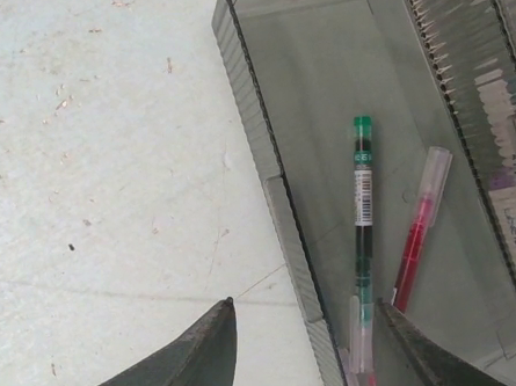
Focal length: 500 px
Q: How far to the side of the end effector does the red pen lie? [meters] Answer in a sentence.
A: Lining my fingers up with the red pen takes a sideways move of 0.076 m to the right.
Q: how far is the red pen in front of gripper along the direction its pointing
[meters] Answer in a sentence.
A: The along-axis distance from the fingertips to the red pen works out to 0.139 m.
